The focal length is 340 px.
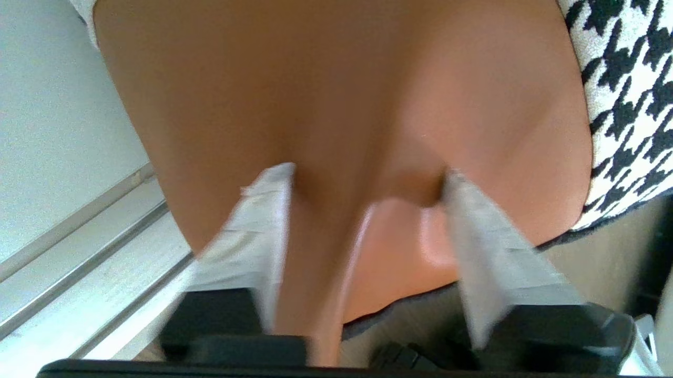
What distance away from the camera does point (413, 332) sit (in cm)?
51.5

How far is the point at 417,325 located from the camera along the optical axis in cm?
52.1

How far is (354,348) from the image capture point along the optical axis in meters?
0.47

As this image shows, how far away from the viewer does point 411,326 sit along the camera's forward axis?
0.51m

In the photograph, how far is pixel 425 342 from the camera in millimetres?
525
